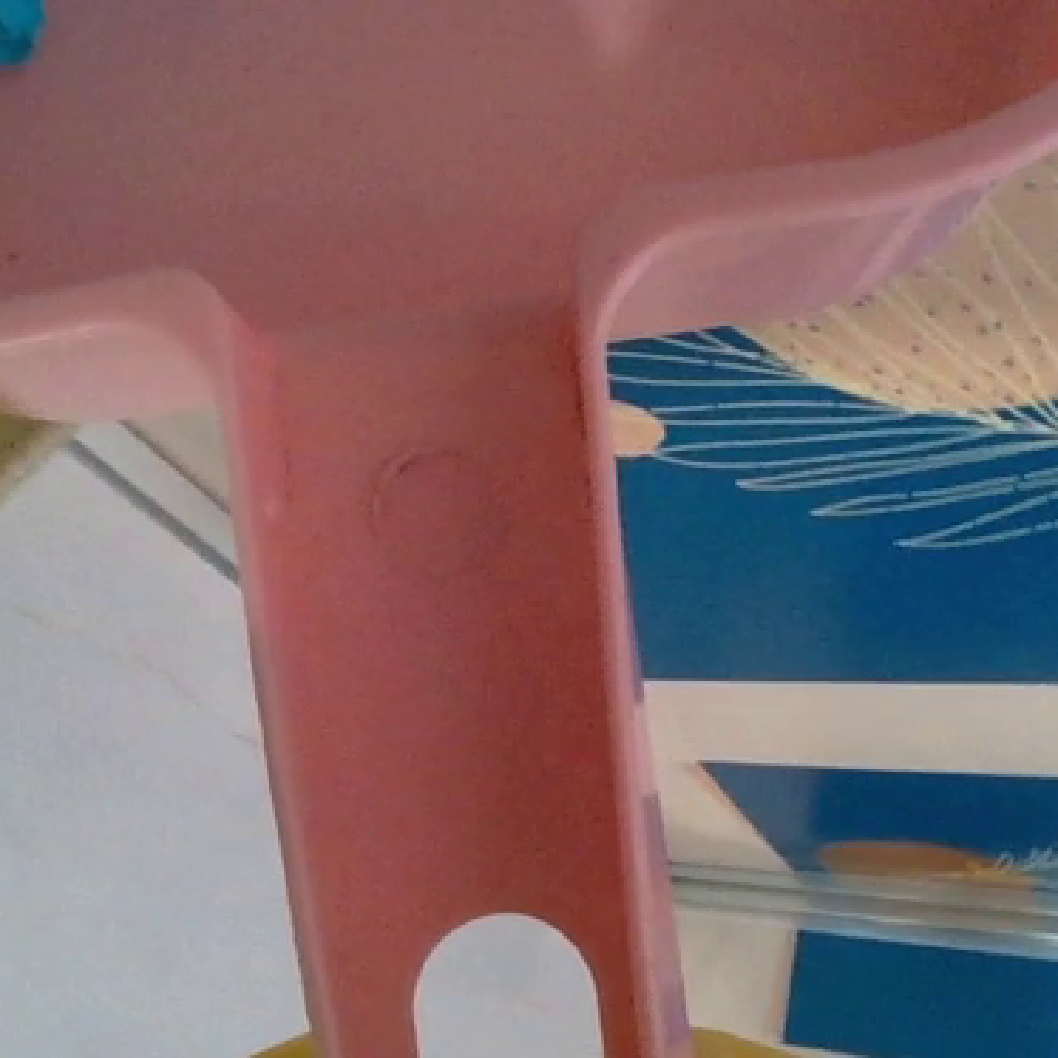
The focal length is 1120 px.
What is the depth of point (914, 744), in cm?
65.1
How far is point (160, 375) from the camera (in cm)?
8.3
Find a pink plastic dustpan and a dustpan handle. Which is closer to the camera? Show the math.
Pink plastic dustpan: at (372, 222), depth ≈ 10.8 cm
Dustpan handle: at (446, 685), depth ≈ 7.8 cm
Compare the depths: 7.8 < 10.8
Closer to the camera: dustpan handle
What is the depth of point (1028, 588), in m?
0.478
